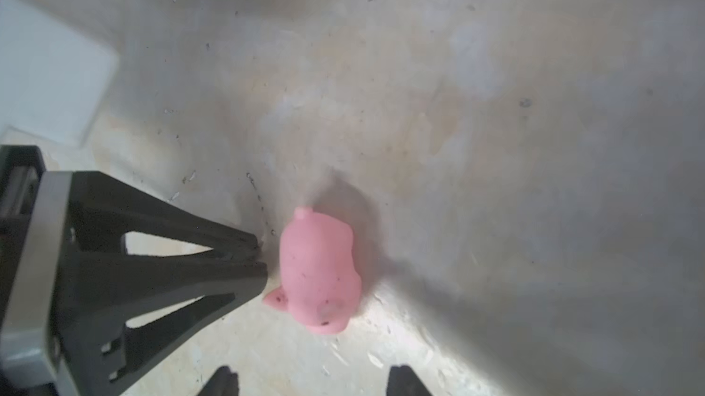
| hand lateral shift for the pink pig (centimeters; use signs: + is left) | 0.4 |
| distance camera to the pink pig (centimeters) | 11.6 |
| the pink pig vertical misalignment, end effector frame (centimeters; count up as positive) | 0.4 |
